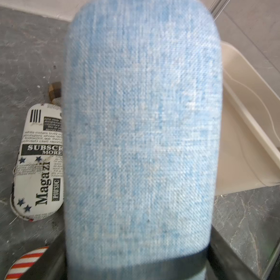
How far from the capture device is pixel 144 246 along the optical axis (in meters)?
0.064

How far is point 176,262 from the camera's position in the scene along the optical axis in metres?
0.066

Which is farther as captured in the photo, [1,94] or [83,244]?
[1,94]

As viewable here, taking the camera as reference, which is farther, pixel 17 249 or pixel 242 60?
pixel 242 60

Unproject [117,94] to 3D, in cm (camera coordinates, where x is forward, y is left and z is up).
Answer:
(5.5, 0.8, 1.5)

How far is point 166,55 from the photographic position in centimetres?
5.4

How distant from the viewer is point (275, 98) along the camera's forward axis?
0.385 m

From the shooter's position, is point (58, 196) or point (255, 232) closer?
point (58, 196)

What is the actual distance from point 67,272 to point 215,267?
64mm

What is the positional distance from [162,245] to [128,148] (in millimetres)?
39

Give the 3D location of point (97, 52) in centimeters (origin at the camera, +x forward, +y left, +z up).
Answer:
(5.4, 1.5, 2.8)

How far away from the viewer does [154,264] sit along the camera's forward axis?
65 mm

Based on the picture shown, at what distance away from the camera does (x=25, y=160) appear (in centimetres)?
21.6

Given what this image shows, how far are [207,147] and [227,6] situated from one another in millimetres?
827

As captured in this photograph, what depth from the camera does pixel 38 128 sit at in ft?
0.783

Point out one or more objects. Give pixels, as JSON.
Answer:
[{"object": "cream storage box", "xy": [270, 134]}, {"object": "blue fabric glasses case", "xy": [141, 134]}]

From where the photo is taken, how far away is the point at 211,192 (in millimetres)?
68

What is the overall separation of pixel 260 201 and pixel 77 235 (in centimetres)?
54.9
